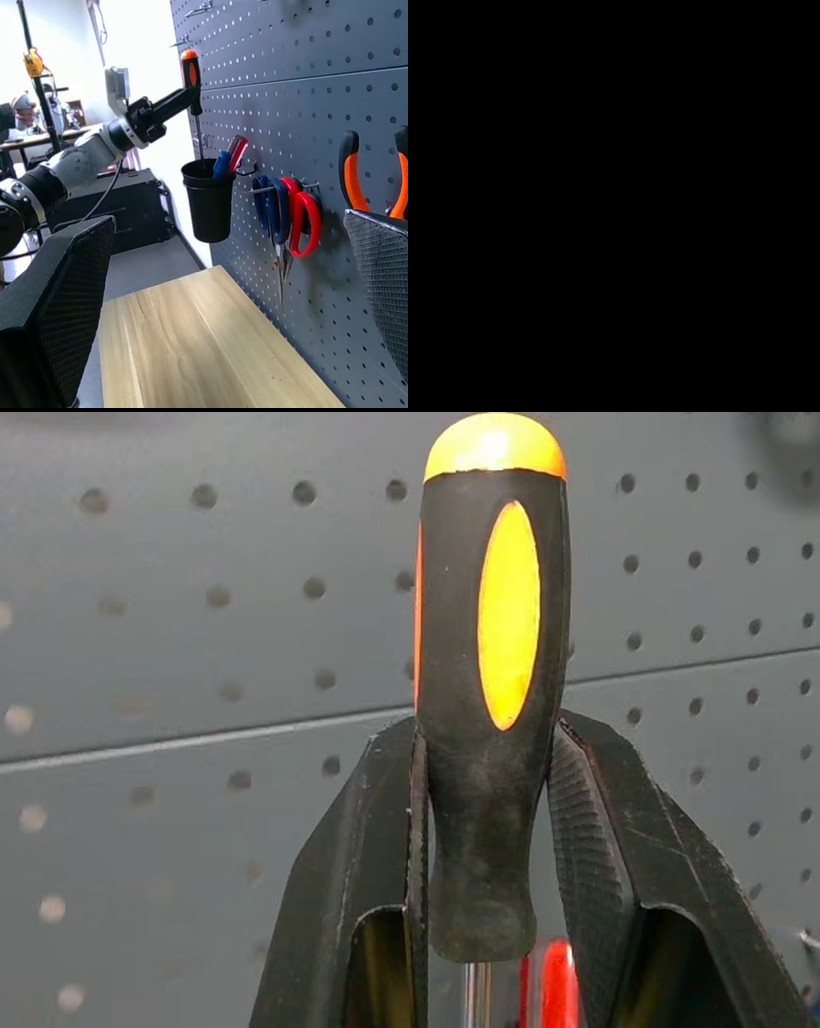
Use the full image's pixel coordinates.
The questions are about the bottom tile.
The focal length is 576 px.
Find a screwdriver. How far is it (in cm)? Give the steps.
Pixel: (491, 694)
Edge pixels: (417, 717), (556, 719)
Span in the image = sqrt((556 - 417)^2 + (719 - 717)^2) = 139 px
Physical span ≈ 2.1 cm
Distance from the camera = focal length * physical span / span in the image = 576 * 2.1 / 139 = 8.7 cm
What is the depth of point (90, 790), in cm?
14.9
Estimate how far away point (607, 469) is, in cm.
17.7
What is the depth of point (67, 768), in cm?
14.7
